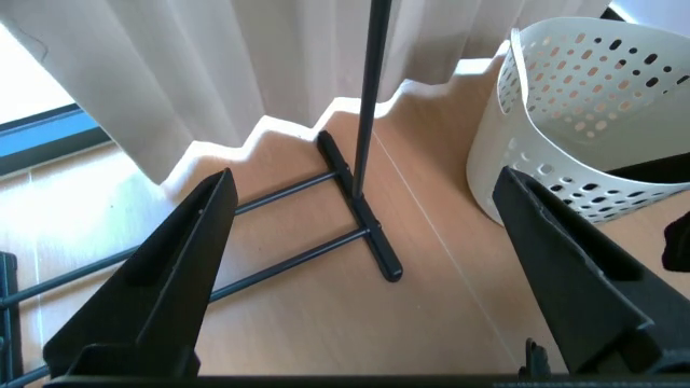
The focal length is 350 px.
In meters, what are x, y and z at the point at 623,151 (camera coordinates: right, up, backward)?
(0.612, 0.091, -0.751)

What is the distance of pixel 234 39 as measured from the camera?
2.099ft

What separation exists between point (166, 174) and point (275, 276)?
1.088ft

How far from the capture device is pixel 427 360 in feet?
2.14

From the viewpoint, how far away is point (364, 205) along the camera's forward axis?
2.530 feet

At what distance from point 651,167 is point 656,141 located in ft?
0.66

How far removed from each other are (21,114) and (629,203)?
1239 mm

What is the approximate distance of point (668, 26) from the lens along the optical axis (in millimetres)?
908

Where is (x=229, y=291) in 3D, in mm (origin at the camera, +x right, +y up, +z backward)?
(-219, -194, -694)

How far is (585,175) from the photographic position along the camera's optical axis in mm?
500

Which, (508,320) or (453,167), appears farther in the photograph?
(453,167)

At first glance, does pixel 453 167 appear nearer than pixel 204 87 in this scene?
No

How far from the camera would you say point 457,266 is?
739mm

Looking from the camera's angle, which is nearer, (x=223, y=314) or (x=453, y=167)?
(x=223, y=314)

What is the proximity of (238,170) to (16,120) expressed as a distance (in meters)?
0.53

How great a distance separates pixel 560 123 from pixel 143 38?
890 mm

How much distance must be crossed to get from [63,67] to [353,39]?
50.5 cm

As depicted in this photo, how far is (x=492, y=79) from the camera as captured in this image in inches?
39.79

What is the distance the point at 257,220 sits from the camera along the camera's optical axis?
2.543ft

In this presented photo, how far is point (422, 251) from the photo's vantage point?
752 mm

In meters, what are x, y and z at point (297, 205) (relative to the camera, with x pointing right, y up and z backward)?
(-0.098, -0.026, -0.794)
